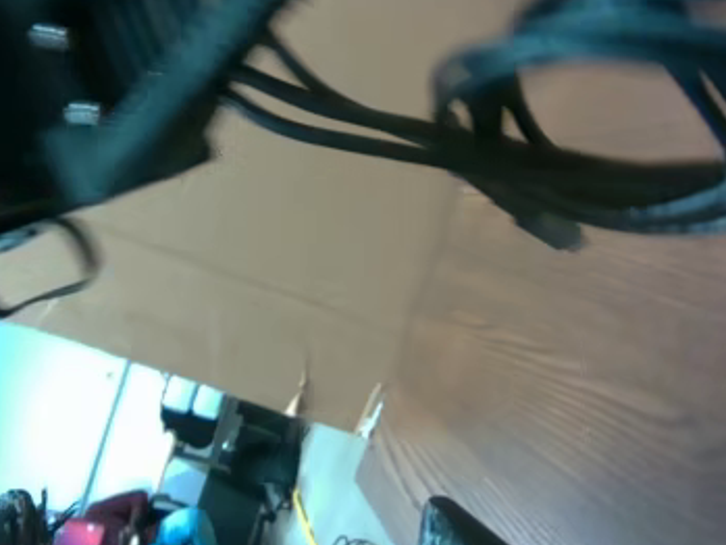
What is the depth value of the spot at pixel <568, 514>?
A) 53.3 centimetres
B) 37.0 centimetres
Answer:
A
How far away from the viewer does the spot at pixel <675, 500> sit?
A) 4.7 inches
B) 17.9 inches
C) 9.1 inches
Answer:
B
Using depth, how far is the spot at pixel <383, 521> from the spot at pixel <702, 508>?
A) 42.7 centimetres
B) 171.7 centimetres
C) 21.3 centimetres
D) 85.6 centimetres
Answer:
A
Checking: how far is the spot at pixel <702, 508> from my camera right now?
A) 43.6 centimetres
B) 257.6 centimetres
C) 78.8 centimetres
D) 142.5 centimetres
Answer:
A
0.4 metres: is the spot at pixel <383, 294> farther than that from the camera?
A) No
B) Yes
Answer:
B
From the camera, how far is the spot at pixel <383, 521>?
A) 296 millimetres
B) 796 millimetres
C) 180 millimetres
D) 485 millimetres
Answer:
B
